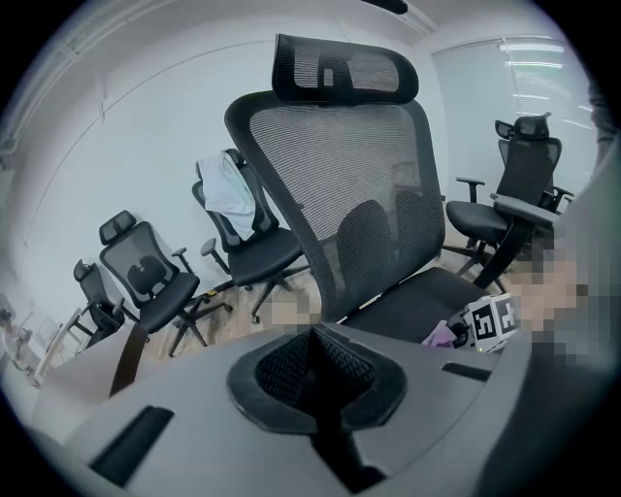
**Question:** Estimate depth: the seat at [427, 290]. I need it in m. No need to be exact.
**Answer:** Depth: 0.39 m.

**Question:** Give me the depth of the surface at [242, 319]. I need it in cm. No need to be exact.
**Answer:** I'd say 101 cm.

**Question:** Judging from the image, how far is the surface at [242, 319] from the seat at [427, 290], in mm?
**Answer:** approx 1165 mm

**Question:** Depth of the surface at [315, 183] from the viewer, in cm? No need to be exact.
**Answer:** Close to 25 cm.

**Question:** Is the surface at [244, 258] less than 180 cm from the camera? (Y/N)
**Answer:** Y

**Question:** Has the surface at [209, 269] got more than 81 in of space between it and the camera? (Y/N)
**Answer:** N

